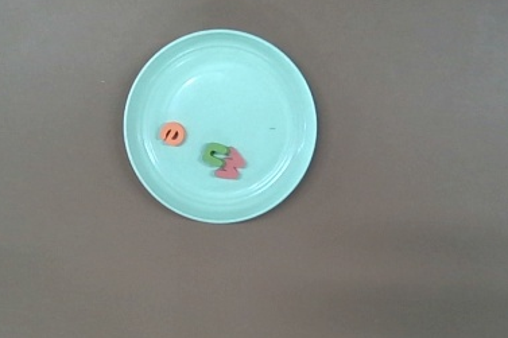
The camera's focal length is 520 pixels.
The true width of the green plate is 20.0 cm.
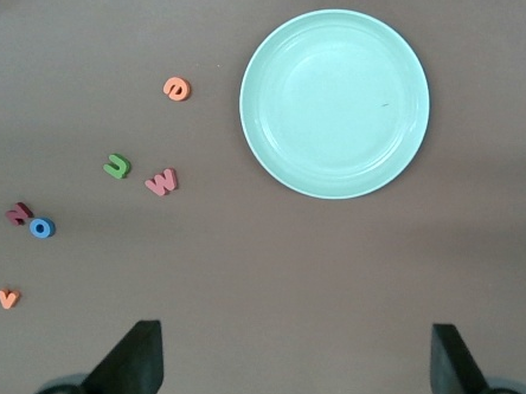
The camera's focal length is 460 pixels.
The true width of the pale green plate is 19.9 cm.
